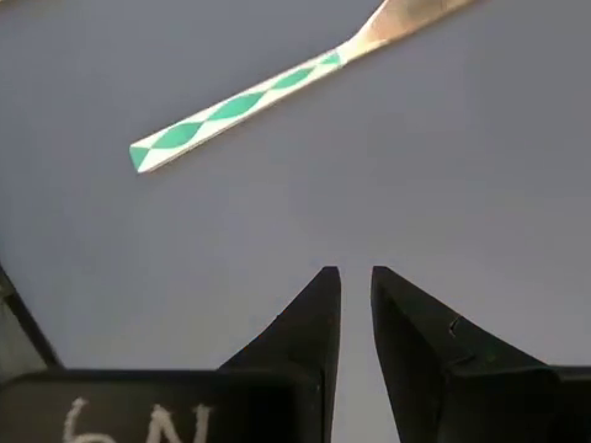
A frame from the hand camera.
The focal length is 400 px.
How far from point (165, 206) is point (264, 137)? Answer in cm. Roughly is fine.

7

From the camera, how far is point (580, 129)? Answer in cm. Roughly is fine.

14

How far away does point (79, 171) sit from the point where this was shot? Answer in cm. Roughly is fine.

24

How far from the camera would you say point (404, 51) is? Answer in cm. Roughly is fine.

16

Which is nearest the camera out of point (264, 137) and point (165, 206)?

point (264, 137)

